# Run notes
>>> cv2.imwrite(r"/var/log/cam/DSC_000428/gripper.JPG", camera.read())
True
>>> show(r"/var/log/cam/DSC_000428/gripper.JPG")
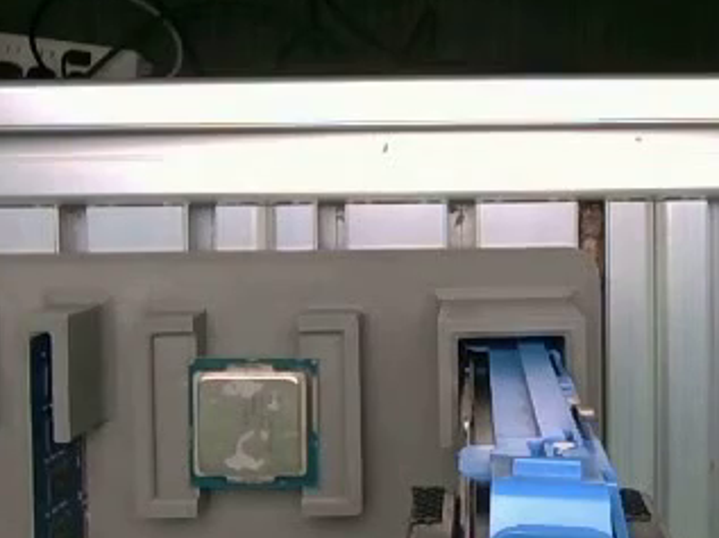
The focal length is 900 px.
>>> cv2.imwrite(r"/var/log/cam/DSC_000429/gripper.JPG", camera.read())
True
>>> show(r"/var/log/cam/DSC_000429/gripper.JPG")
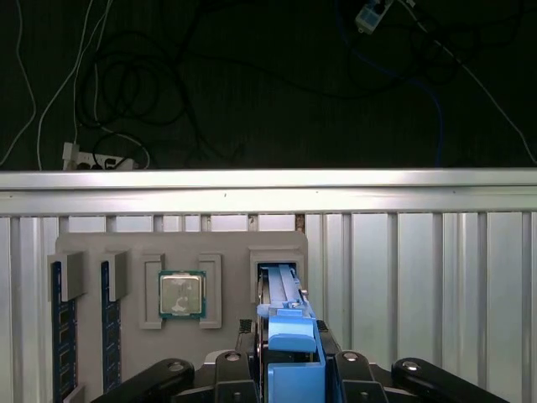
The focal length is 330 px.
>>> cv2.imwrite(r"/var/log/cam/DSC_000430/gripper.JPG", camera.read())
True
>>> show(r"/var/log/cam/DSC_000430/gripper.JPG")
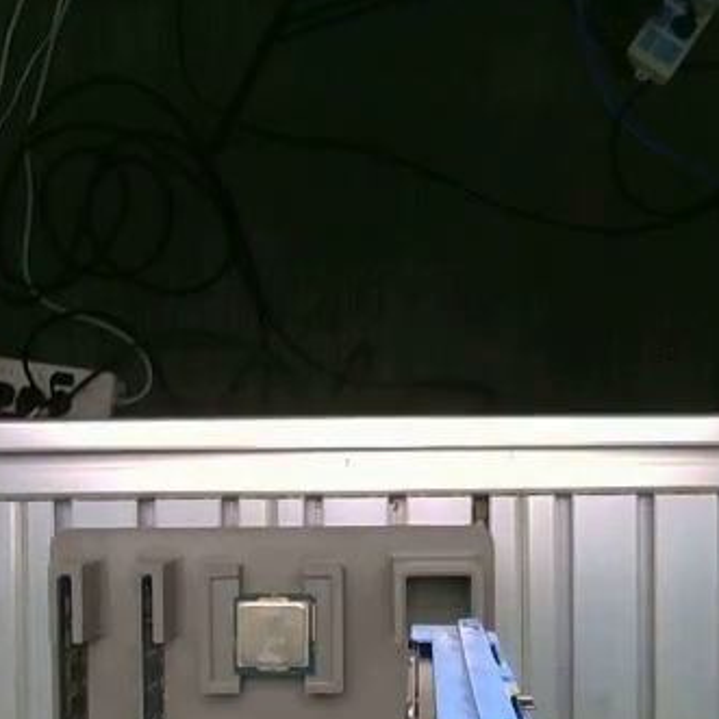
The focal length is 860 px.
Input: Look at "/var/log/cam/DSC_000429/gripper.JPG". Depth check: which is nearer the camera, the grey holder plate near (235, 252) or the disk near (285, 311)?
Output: disk
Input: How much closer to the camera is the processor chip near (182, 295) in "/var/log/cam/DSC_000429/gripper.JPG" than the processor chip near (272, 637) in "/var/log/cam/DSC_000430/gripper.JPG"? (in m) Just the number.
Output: 0.126
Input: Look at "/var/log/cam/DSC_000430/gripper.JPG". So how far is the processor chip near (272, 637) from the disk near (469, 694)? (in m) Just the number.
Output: 0.222
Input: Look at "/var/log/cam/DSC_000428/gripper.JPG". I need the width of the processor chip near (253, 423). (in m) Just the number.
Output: 0.036
